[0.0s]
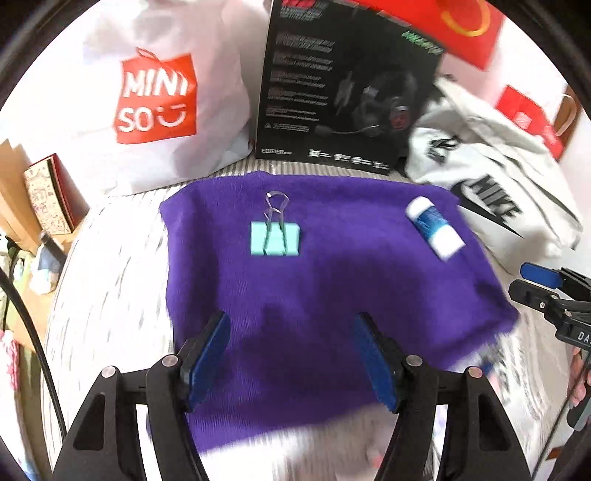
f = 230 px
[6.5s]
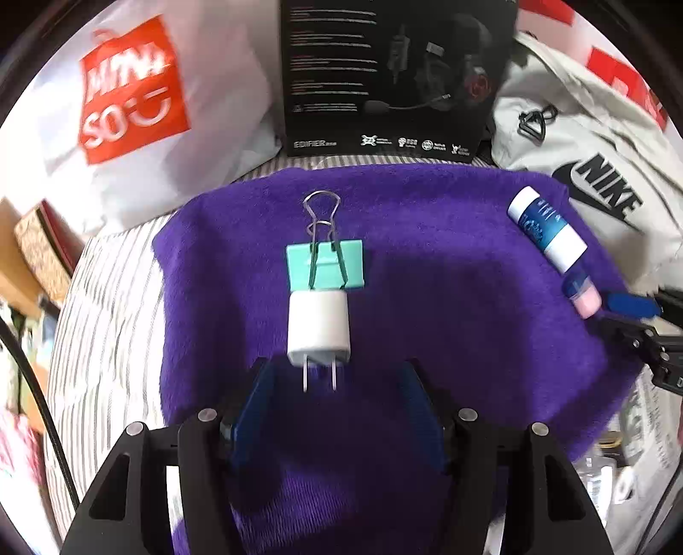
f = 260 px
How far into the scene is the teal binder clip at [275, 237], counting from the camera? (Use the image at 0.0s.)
The z-distance from the camera to the teal binder clip at [275, 237] is 19.7 cm.
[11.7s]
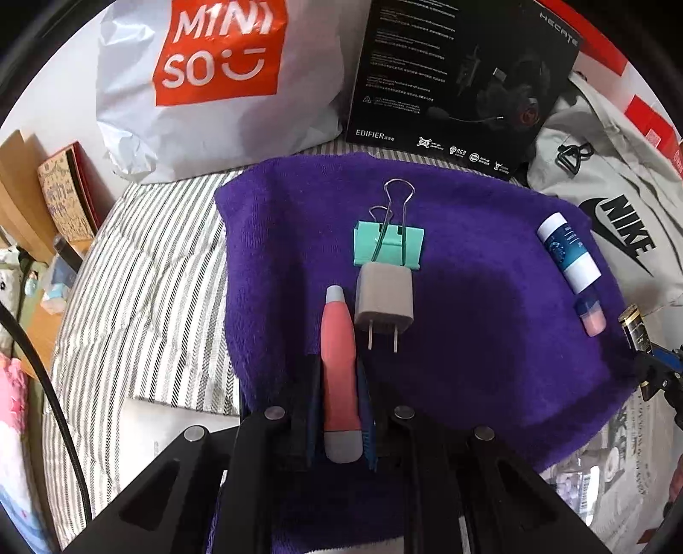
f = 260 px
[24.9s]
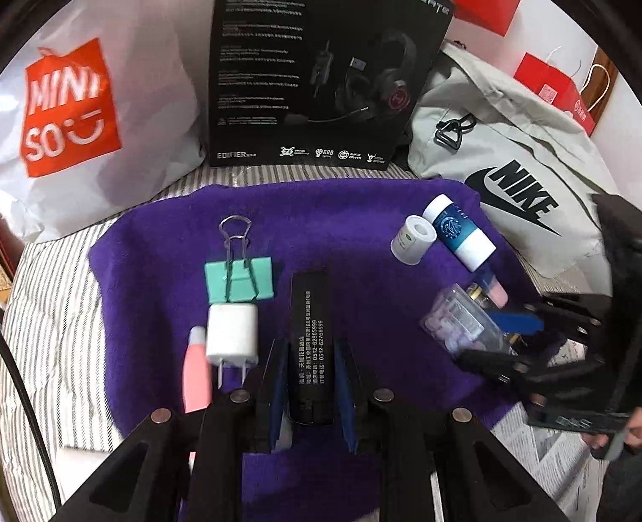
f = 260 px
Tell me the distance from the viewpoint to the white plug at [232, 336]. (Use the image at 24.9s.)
The depth at the white plug at [232, 336] is 12.1 cm.
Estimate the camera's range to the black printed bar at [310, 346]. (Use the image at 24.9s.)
Looking through the camera, the black printed bar at [310, 346] is about 11.4 cm away.
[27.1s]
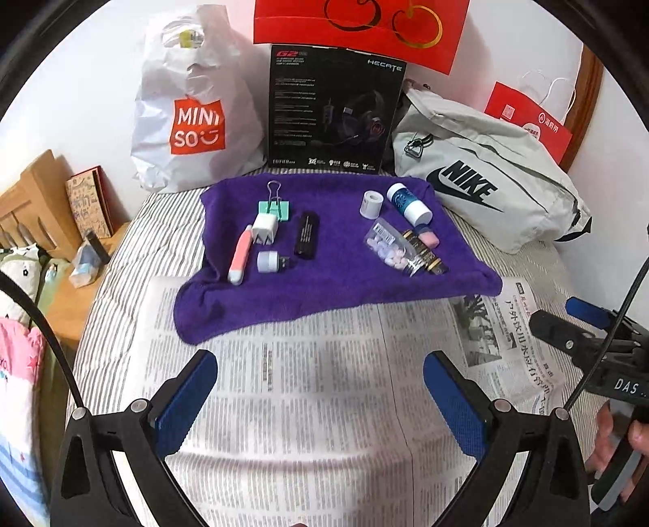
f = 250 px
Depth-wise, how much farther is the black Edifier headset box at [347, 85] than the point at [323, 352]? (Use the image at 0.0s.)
Seen from the camera, the black Edifier headset box at [347, 85] lies further off than the point at [323, 352] by about 4.1 cm.
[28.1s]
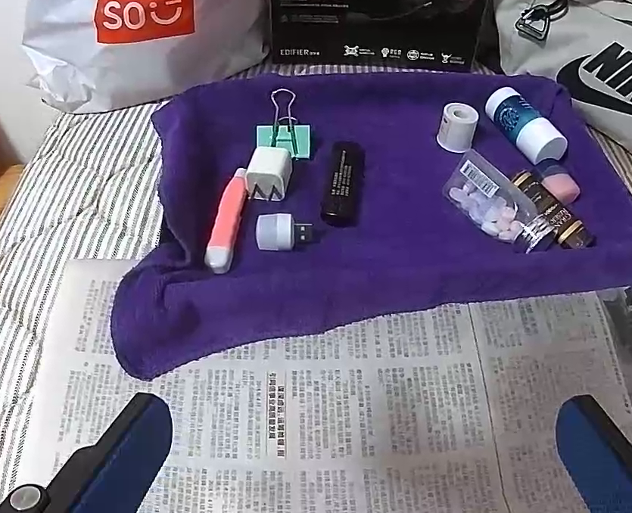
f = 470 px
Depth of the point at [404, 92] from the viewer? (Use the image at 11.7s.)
Looking through the camera, the point at [404, 92] is about 18.2 cm away.
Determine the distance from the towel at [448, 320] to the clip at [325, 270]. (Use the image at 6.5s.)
The clip at [325, 270] lies at a distance from the towel at [448, 320] of about 7.6 cm.
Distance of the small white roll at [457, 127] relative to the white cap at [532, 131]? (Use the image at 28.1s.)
The Euclidean distance from the white cap at [532, 131] to the small white roll at [457, 127] measures 6.2 cm.
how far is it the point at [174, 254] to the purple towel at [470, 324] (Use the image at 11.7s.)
The purple towel at [470, 324] lies at a distance from the point at [174, 254] of about 20.3 cm.
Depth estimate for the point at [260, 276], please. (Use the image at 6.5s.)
The distance from the camera to the point at [260, 276] comes out to 15.1 cm.
